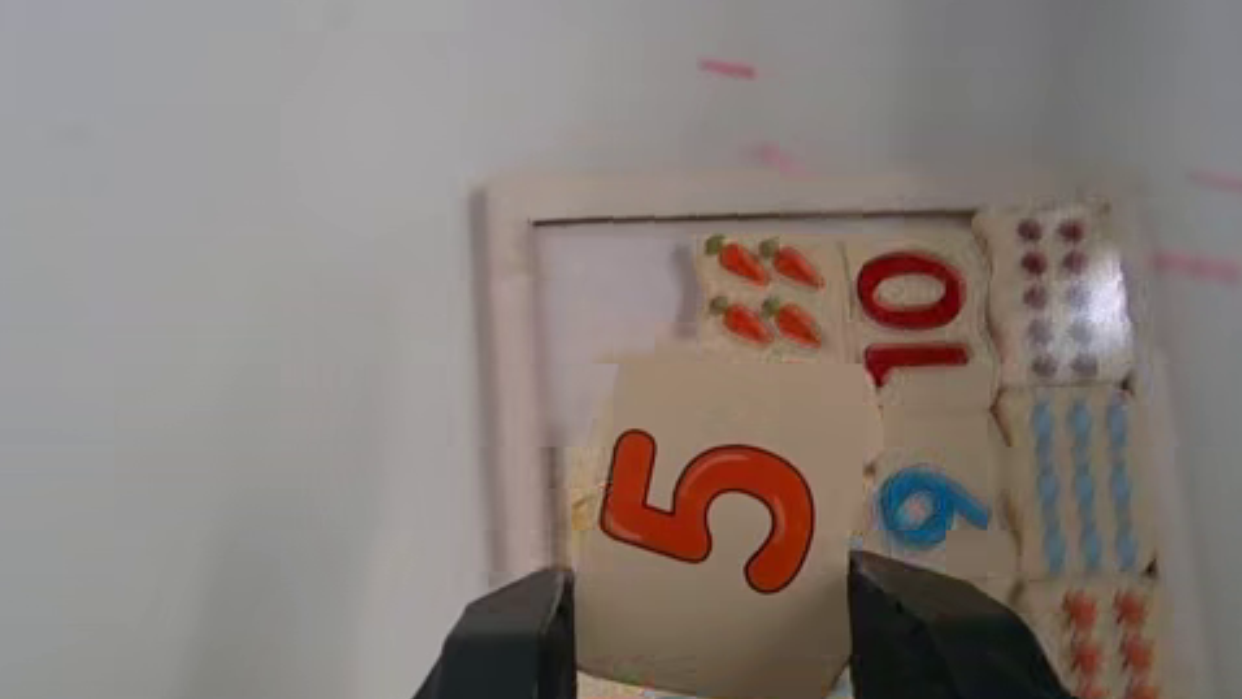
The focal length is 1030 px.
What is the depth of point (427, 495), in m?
0.181
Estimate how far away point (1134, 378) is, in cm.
19.6
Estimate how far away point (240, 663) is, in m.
0.175
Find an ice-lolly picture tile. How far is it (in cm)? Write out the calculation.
Location: (1061, 320)
Edges: (1044, 209), (1069, 381)
Apparent size = sqrt((1069 - 1044)^2 + (381 - 209)^2) = 174 px
Real size ≈ 3.4 cm
Depth = focal length * real size / apparent size = 1030 * 3.4 / 174 = 20.1 cm
